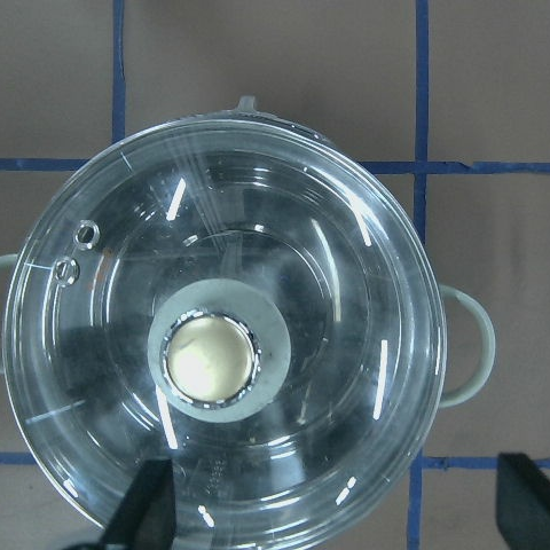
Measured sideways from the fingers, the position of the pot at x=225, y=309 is 4.2 centimeters left.
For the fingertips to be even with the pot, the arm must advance 7.9 centimeters.
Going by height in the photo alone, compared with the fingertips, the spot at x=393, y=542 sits lower.
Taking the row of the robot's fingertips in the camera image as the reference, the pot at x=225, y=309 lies above it.
